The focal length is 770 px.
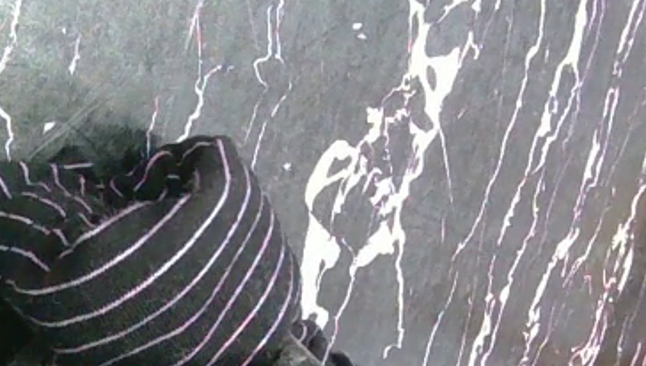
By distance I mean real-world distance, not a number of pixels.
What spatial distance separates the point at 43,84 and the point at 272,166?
6.8 cm

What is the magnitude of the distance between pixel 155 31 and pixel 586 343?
0.364 meters

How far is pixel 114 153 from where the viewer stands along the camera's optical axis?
142 mm

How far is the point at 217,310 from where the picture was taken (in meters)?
0.119

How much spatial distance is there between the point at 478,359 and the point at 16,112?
0.801 feet

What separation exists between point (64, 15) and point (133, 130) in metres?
0.027

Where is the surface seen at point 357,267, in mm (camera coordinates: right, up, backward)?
(9, -24, -225)

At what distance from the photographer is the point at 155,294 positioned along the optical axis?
4.45 inches

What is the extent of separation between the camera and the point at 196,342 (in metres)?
0.117

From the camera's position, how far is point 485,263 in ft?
0.983

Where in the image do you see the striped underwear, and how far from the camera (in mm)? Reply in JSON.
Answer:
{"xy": [144, 262], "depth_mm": 113}

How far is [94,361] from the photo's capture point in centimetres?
11.2

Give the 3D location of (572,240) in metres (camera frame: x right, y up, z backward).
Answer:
(0.111, -0.027, -0.374)

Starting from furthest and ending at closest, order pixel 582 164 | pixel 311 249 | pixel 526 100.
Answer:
pixel 582 164 > pixel 526 100 > pixel 311 249

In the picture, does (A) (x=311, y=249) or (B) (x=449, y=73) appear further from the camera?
(B) (x=449, y=73)

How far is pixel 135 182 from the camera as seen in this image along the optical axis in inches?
5.28

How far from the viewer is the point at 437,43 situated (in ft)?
0.754

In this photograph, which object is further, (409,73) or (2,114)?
(409,73)
